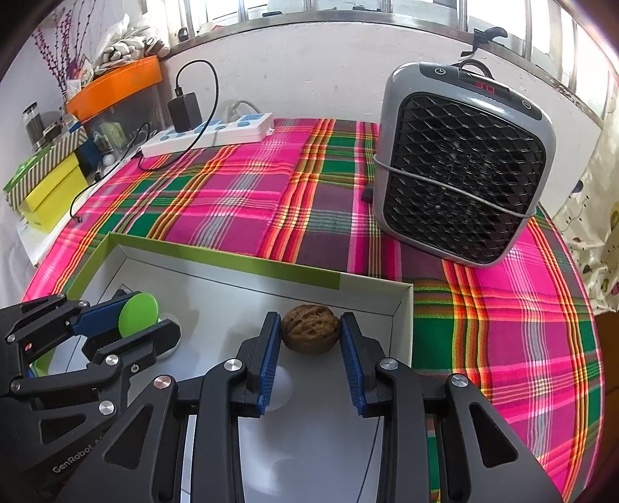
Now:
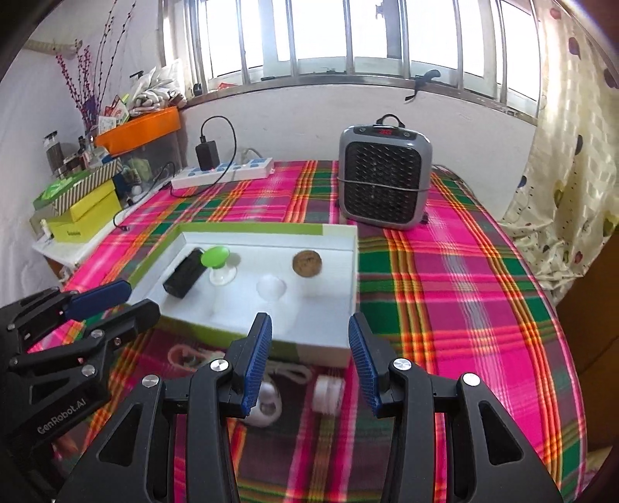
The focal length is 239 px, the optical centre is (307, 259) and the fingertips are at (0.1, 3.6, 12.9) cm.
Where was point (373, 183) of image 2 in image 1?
[446, 183]
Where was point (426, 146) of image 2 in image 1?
[549, 138]
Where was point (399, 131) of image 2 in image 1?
[512, 94]
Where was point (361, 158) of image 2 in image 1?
[433, 129]
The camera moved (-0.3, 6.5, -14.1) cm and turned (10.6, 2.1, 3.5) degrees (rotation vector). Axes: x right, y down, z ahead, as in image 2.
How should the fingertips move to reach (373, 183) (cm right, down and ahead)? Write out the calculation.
Match in image 1: (446, 183)
Lens distortion: too large to triangulate
Depth ≈ 26.8 cm
Right of the camera ≈ 7.9 cm
Down from the camera ≈ -9.2 cm
From the fingertips = (right, down, depth) − fingertips = (7.9, -9.2, 26.8) − (0.1, 3.6, 12.9) = (7.8, -12.8, 13.9) cm
If I closed now, would that point be between the fingertips? no
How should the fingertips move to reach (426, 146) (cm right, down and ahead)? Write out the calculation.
Match in image 1: (549, 138)
Lens distortion: too large to triangulate
Depth ≈ 22.3 cm
Right of the camera ≈ 13.4 cm
Down from the camera ≈ -12.7 cm
From the fingertips = (right, down, depth) − fingertips = (13.4, -12.7, 22.3) − (0.1, 3.6, 12.9) = (13.3, -16.3, 9.4) cm
If I closed now, would that point be between the fingertips? no
